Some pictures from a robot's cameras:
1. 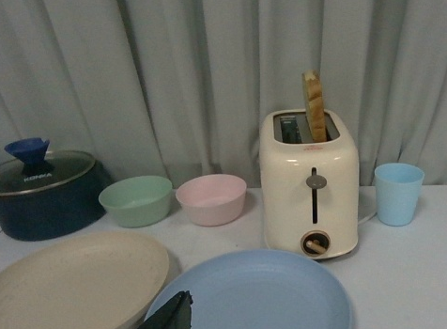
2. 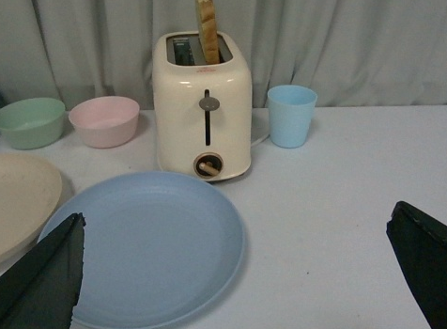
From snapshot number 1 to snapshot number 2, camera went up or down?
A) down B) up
A) down
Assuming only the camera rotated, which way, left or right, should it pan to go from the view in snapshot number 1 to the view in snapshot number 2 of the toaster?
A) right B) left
A) right
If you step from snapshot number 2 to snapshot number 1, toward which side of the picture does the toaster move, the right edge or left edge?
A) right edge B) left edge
A) right edge
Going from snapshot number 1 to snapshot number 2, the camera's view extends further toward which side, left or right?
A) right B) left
A) right
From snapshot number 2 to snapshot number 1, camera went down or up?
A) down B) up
B) up
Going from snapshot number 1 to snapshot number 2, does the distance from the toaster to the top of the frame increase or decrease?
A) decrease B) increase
A) decrease
